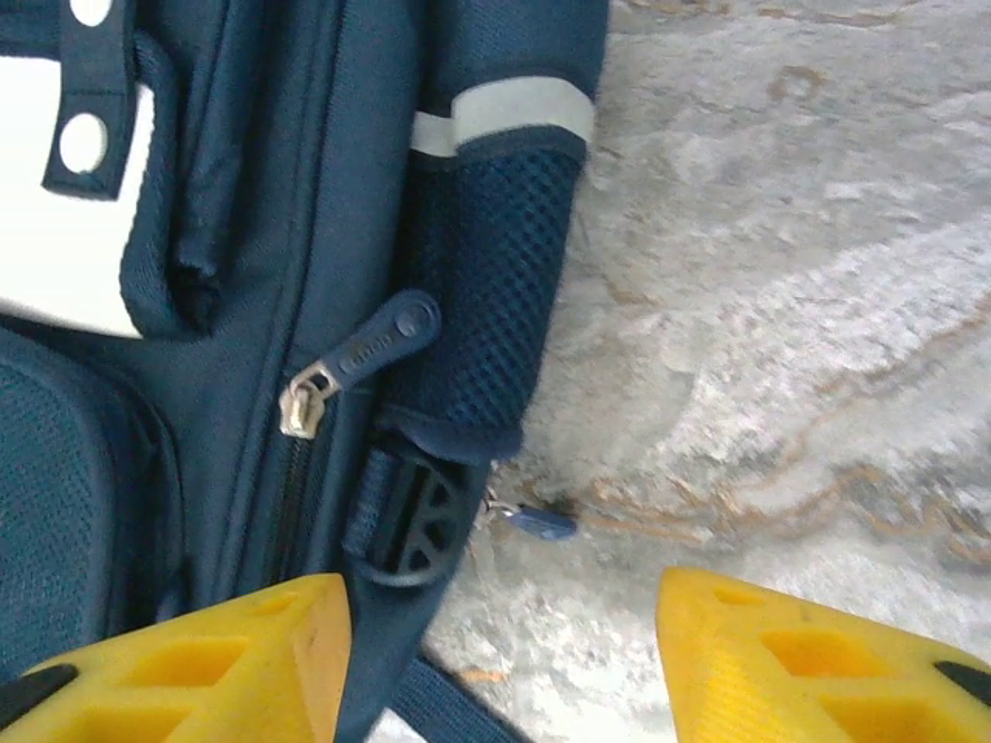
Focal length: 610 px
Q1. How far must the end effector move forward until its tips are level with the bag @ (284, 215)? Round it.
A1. about 3 in

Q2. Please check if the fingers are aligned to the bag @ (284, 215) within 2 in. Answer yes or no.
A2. no

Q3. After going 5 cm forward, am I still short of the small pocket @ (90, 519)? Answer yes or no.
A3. no

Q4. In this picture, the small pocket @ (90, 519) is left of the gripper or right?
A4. left

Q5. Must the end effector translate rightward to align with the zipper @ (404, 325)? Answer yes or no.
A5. no

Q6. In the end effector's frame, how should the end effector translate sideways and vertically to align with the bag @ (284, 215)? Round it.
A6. left: 2 in, up: 2 in

